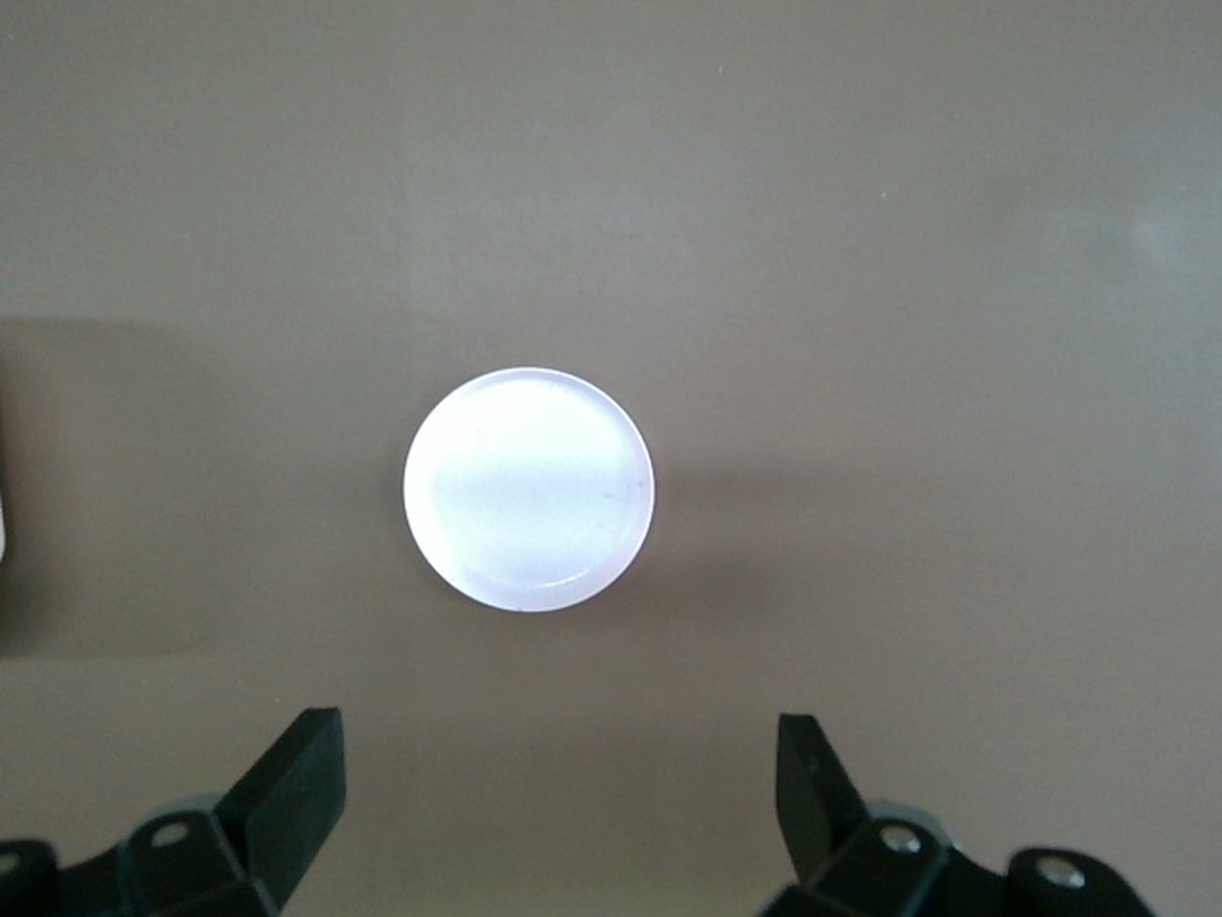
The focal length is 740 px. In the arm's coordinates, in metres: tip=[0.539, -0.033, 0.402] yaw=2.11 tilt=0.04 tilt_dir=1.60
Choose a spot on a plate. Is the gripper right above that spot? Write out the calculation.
Plate: at (527, 472)
Where the gripper would land: (577, 468)
Gap right in the image ~ -0.039 m
Gap up in the image ~ -0.002 m
Image right, in the arm's axes = (cos(yaw), sin(yaw)) = (cos(2.11), sin(2.11)) = (-0.513, 0.858)
Image up, in the arm's axes = (-sin(yaw), cos(yaw)) = (-0.858, -0.513)
Move = gap right * image right + gap up * image up = -0.039 * (-0.513, 0.858) + (-0.002) * (-0.858, -0.513) = (0.022, -0.032) m
New position = tip + move = (0.539, -0.033) + (0.022, -0.032) = (0.561, -0.065) m
Length of the move = sqrt(0.022**2 + (-0.032)**2) = 0.039 m
Lined up (within 0.02 m)? 0.039 >= 0.02, so no
